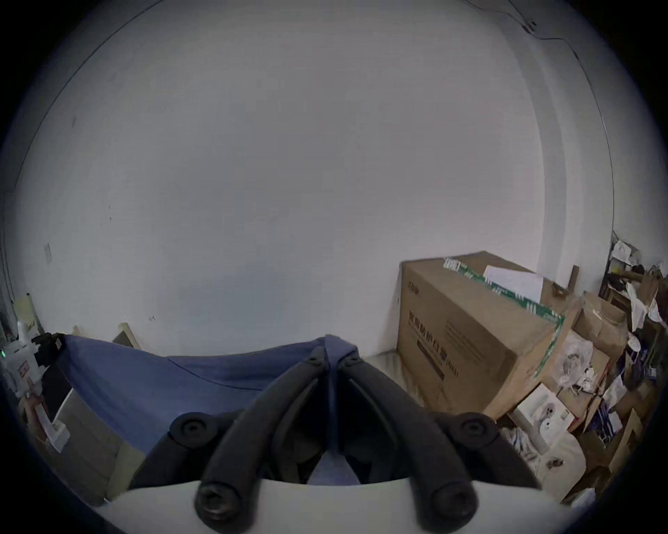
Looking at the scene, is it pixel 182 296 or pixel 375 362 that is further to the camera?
pixel 375 362

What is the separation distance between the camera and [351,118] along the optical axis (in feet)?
1.920

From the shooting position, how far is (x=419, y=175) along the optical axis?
68.9 centimetres

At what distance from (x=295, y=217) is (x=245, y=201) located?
0.640ft

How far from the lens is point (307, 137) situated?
594 millimetres

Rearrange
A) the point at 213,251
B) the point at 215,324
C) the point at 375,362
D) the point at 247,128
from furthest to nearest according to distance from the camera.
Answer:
the point at 375,362, the point at 215,324, the point at 213,251, the point at 247,128

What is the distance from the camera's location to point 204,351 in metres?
0.812

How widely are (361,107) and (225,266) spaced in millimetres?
803

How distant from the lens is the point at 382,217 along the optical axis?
29.02 inches

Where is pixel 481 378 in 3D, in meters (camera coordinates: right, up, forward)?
(0.390, -0.294, 0.370)

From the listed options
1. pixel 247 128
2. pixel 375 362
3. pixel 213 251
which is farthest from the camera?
pixel 375 362

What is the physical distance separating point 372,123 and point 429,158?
0.889 ft

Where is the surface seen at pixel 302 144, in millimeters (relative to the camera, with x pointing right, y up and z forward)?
(-108, 431, 600)

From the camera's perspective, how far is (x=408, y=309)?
80.5cm

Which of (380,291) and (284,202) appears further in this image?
(380,291)

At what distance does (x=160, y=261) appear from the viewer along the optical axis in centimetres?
63.9

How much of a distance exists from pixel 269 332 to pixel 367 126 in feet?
3.088

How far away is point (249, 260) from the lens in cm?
71.3

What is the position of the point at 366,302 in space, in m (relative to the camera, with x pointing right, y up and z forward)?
(0.144, -0.159, 0.862)

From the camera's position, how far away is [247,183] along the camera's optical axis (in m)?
0.617

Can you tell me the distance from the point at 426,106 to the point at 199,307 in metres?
1.304

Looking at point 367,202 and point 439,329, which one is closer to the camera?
point 439,329

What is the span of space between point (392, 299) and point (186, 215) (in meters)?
0.949
